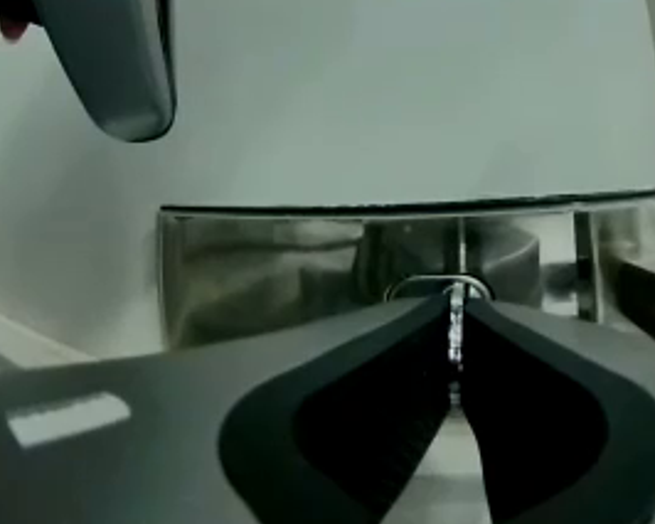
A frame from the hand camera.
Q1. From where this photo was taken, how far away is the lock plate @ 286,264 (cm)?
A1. 16.0 cm

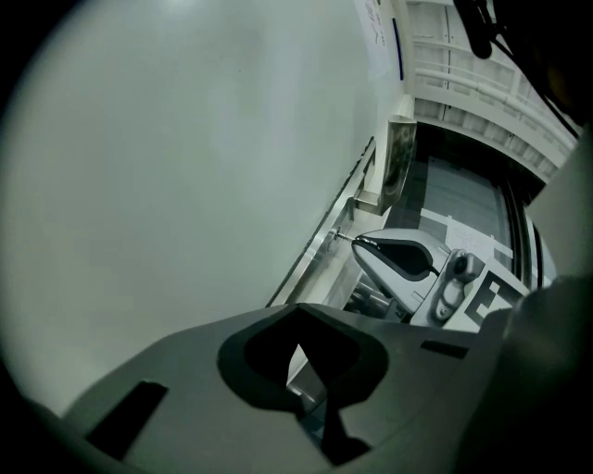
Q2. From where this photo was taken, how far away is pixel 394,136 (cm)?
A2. 9.2 cm

